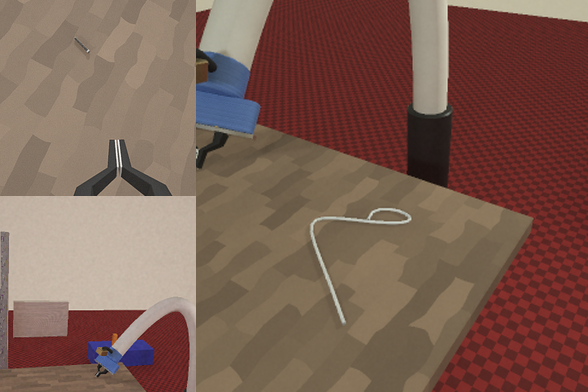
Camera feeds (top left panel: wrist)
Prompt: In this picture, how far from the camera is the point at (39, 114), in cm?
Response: 19.8 cm, roughly.

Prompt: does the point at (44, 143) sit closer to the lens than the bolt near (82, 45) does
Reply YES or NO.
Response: YES

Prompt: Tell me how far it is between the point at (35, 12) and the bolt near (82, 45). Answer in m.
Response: About 0.092 m.

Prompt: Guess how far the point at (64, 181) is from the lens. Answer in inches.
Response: Roughly 7.2 in.

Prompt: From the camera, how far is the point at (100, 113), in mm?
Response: Approximately 206 mm.

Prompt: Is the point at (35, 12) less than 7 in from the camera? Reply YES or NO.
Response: NO

